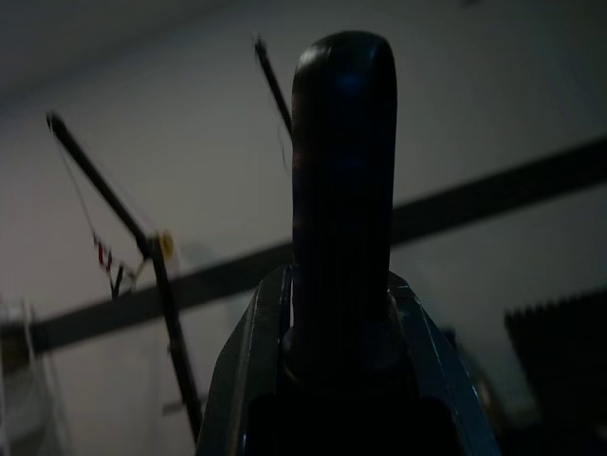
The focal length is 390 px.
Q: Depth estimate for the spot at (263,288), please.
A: approx. 8.3 cm
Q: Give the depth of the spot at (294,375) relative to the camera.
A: approx. 6.7 cm
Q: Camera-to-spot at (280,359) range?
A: approx. 6.9 cm
